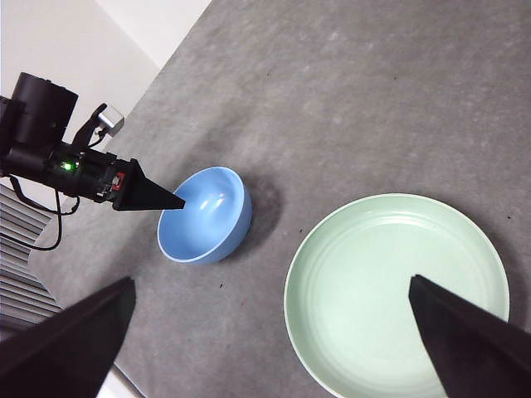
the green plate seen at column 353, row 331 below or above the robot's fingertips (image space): below
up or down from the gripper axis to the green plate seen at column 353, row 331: down
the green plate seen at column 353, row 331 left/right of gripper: right
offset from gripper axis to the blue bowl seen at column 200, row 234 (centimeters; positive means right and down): (-9.9, 16.2)
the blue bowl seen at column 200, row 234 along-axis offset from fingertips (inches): 14.2
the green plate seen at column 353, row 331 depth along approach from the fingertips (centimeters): 18.2
